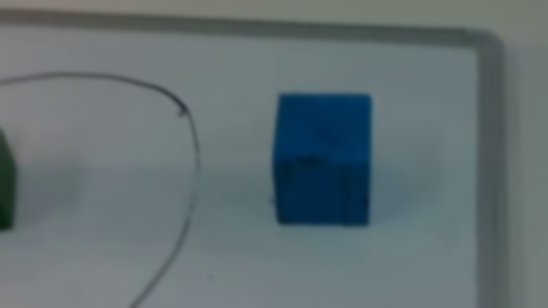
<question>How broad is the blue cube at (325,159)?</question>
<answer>1.9 inches</answer>
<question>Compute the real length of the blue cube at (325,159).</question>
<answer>2.6 inches</answer>
